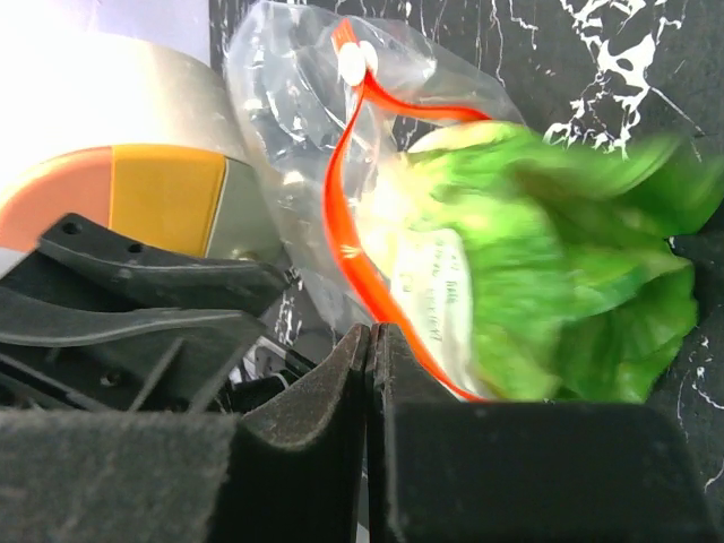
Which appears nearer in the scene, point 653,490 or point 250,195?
point 653,490

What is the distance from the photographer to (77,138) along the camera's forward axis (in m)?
0.36

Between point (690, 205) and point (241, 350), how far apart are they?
0.18 m

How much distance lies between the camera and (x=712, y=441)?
20.0 cm

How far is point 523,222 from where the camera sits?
16.7cm

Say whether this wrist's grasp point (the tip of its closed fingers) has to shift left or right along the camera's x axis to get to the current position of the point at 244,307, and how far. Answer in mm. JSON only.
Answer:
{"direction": "left", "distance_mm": 54}

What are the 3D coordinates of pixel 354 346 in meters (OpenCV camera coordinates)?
(-0.002, 0.018, 0.119)

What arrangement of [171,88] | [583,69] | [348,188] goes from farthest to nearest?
[171,88]
[583,69]
[348,188]

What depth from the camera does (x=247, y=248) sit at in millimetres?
477

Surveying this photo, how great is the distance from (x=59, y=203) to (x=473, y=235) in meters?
0.33

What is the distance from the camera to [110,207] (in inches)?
15.15

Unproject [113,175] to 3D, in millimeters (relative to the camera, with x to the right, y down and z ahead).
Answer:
(-178, -69, 366)

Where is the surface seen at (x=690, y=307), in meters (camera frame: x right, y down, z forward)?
(0.138, 0.015, 0.195)

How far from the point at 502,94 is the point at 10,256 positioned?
261mm

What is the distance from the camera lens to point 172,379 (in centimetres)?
21.3

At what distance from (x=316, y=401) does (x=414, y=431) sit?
0.06 m

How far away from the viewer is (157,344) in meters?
0.20

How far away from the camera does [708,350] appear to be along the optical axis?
19.9 cm

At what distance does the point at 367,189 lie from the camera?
8.35 inches

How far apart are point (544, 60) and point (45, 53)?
0.40 m

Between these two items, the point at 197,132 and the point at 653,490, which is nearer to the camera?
the point at 653,490

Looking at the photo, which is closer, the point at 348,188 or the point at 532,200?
the point at 532,200

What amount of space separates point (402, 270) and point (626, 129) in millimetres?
131

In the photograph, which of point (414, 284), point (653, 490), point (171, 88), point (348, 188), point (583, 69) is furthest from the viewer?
point (171, 88)

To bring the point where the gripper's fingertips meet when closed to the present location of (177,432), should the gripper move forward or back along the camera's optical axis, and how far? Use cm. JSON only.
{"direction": "back", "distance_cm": 11.6}

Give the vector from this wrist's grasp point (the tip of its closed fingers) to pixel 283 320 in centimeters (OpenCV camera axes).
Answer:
(-9.0, 3.7, 41.0)

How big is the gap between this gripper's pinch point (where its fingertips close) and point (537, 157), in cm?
8.9
